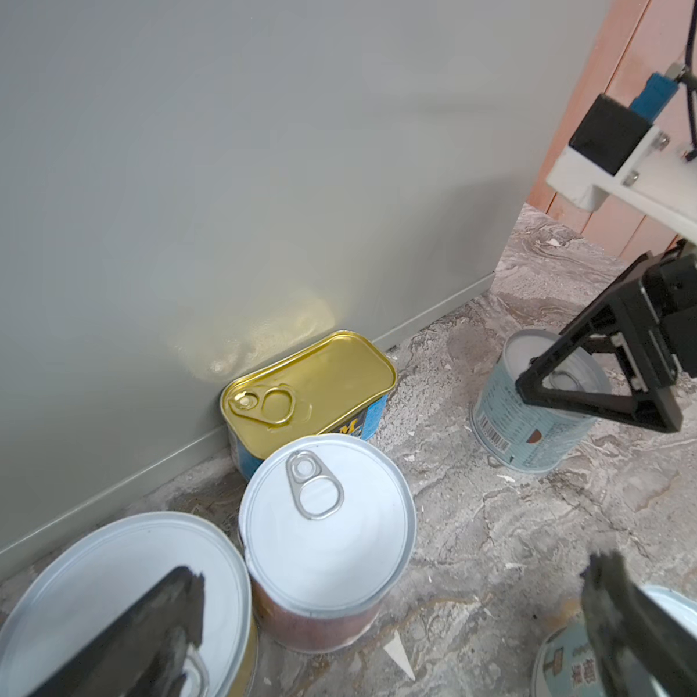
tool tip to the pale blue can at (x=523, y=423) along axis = 6 inches
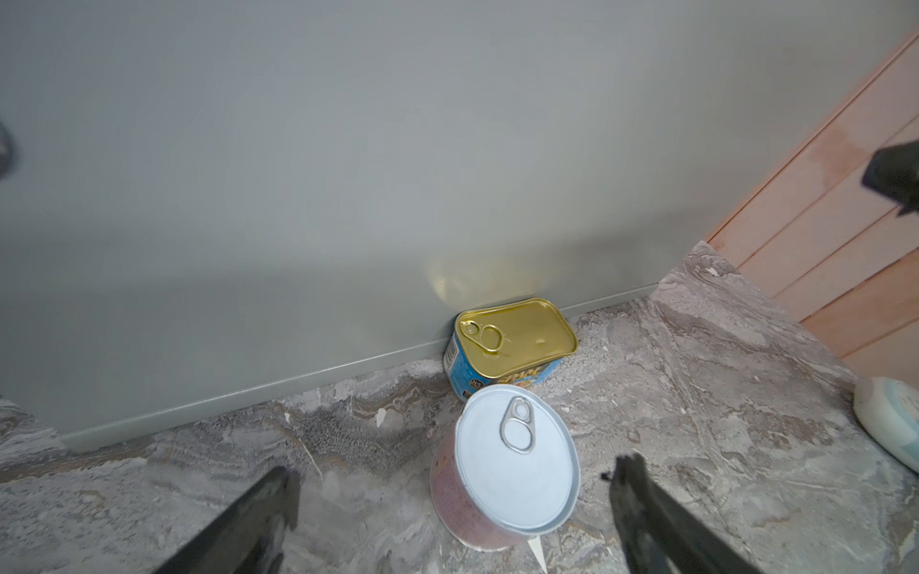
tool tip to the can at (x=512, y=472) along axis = 2 inches
